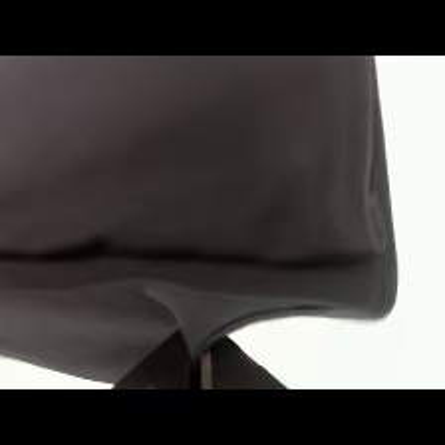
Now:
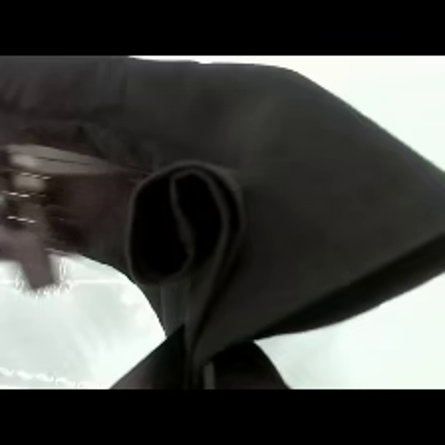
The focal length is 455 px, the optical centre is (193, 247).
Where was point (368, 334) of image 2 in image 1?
out of view
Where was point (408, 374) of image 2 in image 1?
out of view
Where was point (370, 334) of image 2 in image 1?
out of view
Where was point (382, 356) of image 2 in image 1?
out of view
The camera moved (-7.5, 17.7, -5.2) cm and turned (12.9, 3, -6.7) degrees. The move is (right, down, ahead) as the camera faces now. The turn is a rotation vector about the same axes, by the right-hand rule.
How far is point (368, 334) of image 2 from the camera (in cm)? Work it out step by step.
Same point in image 1: out of view, so can't triangulate
Depth ≈ 33.5 cm
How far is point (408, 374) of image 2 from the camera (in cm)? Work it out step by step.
Same point in image 1: out of view, so can't triangulate
Depth ≈ 32.2 cm
